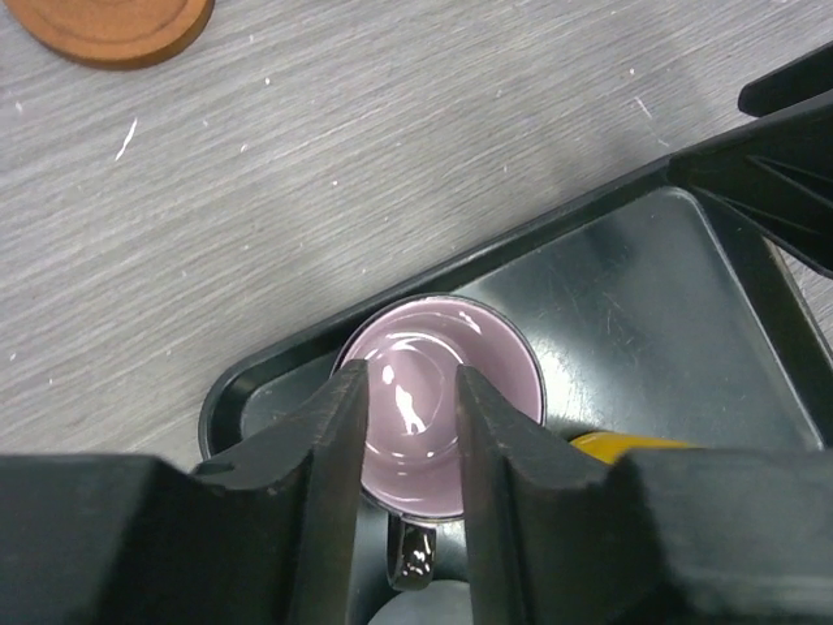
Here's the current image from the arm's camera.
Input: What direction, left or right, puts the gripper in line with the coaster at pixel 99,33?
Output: left
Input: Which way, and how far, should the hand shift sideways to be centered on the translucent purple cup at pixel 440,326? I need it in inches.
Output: 0.5 to the right
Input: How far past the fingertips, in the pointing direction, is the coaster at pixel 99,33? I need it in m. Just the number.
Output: 0.203
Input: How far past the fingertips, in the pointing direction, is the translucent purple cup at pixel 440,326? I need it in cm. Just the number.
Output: 5.7
